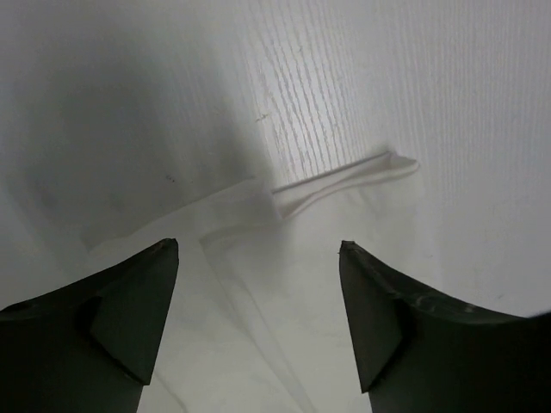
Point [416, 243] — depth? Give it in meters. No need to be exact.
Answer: 0.24 m
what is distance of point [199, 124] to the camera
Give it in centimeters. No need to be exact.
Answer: 19 cm
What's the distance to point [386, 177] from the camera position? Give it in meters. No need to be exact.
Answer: 0.22 m
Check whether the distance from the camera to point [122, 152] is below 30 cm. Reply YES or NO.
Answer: YES
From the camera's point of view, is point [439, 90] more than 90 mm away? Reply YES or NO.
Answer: YES
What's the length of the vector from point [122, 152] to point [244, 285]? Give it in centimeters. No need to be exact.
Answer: 11 cm
